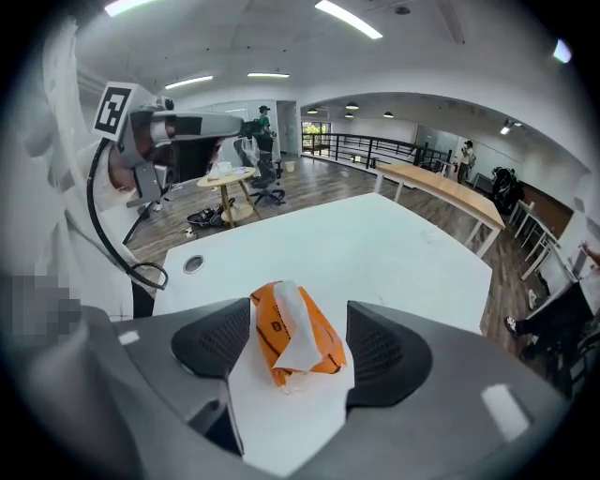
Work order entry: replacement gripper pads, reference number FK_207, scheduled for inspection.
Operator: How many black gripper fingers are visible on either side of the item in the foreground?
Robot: Two fingers
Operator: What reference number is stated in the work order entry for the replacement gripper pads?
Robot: The stated reference number is FK_207.
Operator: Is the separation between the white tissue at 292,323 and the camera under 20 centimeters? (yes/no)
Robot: Yes
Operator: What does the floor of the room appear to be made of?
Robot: Wood or wood-look planks
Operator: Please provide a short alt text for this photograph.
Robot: A wrist-mounted camera view shows a gripper positioned around an orange packet on a white table in a large room.
